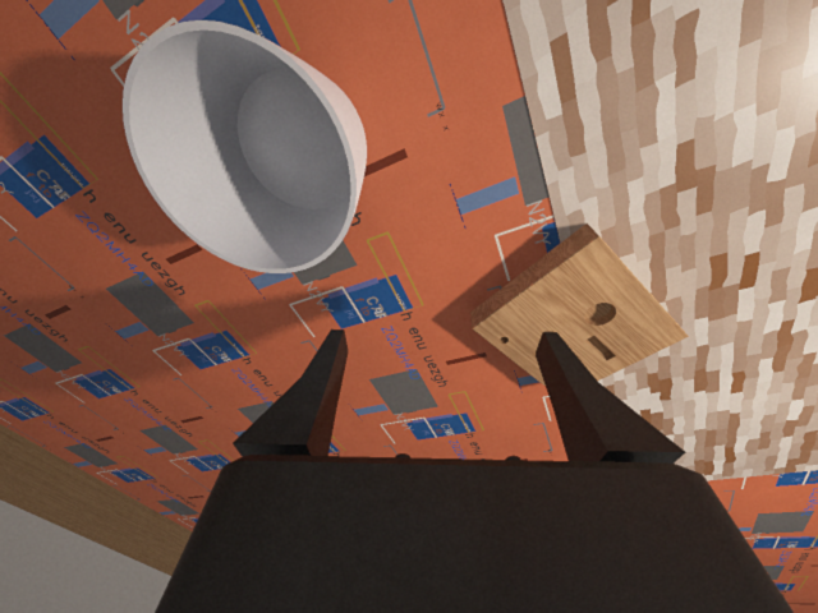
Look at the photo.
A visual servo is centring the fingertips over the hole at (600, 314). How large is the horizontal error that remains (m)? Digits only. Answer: 0.109
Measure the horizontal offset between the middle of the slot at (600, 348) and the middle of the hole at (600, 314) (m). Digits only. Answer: 0.032
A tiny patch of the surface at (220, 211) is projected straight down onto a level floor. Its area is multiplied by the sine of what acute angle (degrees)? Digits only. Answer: 8
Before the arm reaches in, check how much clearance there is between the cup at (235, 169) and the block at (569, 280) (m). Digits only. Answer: 0.119
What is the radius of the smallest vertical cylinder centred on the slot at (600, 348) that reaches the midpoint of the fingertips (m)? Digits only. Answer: 0.129
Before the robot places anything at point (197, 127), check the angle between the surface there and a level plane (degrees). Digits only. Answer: 81
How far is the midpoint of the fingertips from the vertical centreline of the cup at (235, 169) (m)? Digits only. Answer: 0.118
